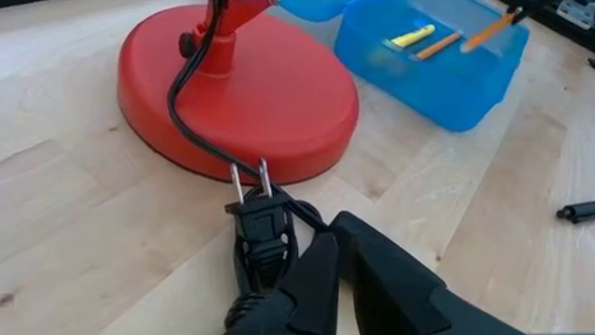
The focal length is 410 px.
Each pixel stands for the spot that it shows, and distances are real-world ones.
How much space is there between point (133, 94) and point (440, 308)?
192 mm

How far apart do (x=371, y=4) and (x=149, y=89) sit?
9.08 inches

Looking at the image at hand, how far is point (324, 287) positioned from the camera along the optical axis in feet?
0.24

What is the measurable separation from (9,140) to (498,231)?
0.900ft

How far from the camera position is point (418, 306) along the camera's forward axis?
0.07 m

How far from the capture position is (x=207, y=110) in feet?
0.70

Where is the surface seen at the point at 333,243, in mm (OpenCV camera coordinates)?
(9, 18, 98)

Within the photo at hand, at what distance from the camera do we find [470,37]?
1.455 feet

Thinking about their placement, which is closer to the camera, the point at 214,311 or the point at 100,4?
the point at 214,311

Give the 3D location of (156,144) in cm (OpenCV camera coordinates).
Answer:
(-7.2, -1.2, 21.1)

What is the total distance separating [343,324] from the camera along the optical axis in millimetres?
181

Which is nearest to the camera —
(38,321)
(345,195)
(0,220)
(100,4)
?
(38,321)

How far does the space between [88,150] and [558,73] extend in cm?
50.4

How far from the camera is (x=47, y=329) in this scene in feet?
0.48

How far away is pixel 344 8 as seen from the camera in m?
0.32

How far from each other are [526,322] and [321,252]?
17.9cm

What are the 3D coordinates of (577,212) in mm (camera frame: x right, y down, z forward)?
(196, 31, 284)

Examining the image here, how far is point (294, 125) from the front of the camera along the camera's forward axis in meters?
0.23

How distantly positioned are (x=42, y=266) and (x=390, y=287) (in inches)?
5.75

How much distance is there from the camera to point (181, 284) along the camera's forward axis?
6.78 inches

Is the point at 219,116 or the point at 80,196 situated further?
the point at 219,116

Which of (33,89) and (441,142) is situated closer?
(33,89)

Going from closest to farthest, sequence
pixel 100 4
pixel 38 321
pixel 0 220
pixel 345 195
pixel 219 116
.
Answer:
pixel 38 321 < pixel 0 220 < pixel 219 116 < pixel 345 195 < pixel 100 4
